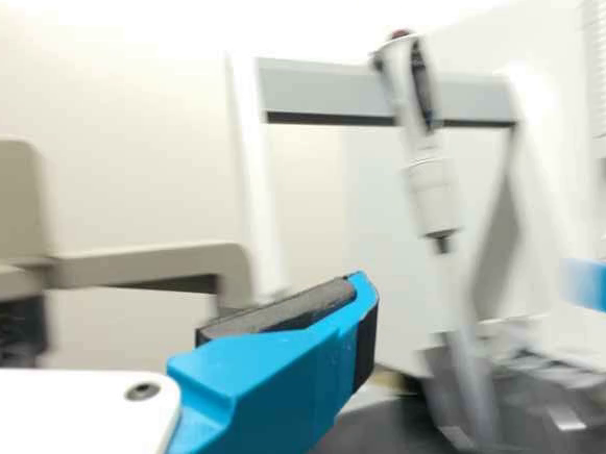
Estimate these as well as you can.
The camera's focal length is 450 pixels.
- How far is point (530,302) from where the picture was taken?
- 0.46 meters
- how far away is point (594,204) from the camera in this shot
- 0.43 meters
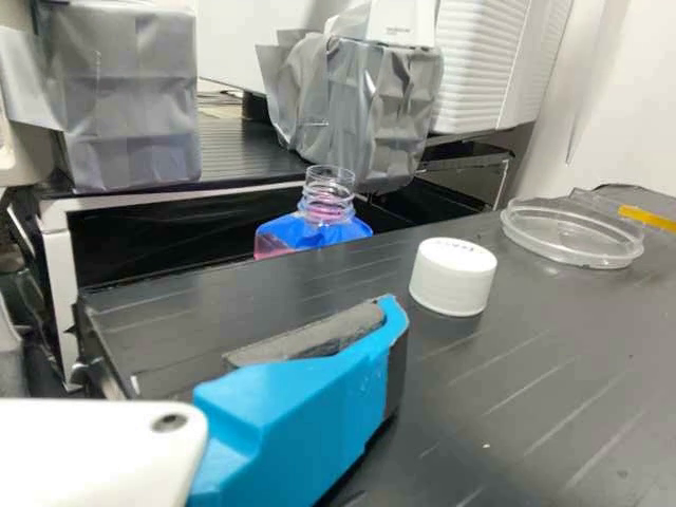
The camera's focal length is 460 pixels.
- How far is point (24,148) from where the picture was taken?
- 0.29 meters
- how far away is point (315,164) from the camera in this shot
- 0.47 meters
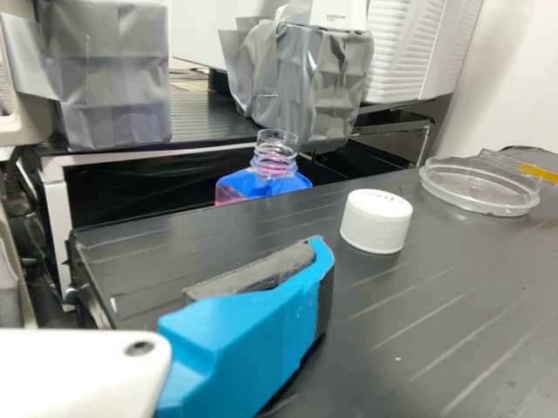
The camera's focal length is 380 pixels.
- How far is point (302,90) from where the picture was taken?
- 0.40 meters
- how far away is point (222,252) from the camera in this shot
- 0.21 meters
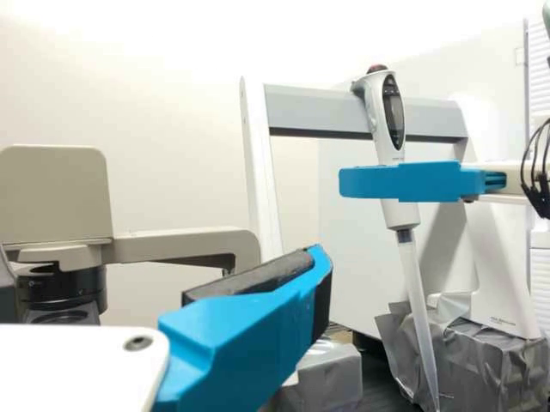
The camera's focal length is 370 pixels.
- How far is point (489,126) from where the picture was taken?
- 0.47 meters
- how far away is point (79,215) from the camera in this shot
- 0.26 meters
